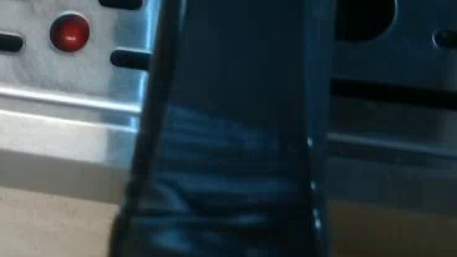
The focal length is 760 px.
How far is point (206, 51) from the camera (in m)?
0.092
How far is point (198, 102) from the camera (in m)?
0.091
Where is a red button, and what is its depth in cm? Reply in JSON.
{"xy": [71, 28], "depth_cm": 20.6}
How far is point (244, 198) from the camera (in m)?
0.088
